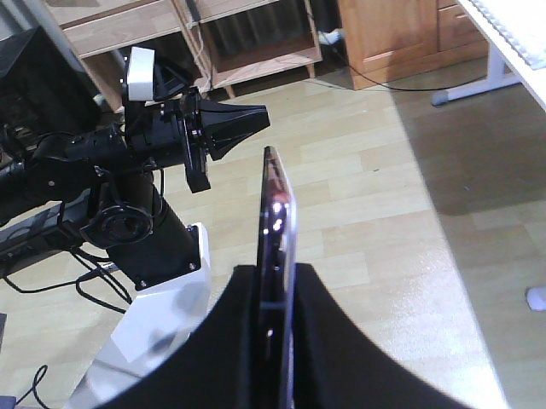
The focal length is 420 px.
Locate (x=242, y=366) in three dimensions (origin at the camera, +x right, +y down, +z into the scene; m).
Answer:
(-0.005, 0.029, 0.069)

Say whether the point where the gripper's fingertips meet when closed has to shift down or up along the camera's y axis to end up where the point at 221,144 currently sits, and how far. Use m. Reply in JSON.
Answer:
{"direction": "up", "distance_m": 0.080}

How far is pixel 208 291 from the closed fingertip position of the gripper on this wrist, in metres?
0.419

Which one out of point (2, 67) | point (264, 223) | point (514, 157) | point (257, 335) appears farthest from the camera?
point (2, 67)

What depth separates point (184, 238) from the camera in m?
0.490

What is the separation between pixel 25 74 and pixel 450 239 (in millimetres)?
1977

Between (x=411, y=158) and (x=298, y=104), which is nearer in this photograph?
(x=411, y=158)

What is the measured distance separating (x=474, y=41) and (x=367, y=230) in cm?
104.7

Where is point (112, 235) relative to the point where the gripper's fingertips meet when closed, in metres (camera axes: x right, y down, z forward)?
(-0.164, 0.016, 0.312)

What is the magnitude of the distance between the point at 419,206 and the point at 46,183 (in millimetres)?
1272

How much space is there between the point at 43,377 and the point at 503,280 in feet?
4.971

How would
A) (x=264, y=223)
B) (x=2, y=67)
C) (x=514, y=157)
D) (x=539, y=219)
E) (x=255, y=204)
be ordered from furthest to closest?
1. (x=2, y=67)
2. (x=255, y=204)
3. (x=514, y=157)
4. (x=539, y=219)
5. (x=264, y=223)

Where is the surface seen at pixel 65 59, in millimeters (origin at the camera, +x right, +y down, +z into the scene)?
(-1178, -751, 2416)

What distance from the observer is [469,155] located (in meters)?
1.549

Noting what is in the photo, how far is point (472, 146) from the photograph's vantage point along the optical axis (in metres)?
1.574

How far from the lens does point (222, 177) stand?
189.6 centimetres

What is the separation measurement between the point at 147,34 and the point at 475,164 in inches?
61.84

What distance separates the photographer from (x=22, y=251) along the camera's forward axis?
446mm

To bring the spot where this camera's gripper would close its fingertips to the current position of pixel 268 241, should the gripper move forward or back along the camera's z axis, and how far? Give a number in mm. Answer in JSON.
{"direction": "back", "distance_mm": 20}

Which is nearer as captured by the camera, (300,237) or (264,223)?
(264,223)

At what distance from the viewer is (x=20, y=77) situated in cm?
196.2

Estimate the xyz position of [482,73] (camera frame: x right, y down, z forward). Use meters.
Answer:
(0.901, -0.506, 1.830)

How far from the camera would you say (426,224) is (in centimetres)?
140.5

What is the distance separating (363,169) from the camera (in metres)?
1.665

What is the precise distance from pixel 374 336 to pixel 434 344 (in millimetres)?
158

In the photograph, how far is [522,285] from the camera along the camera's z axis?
3.861 ft

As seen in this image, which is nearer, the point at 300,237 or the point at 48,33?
the point at 300,237
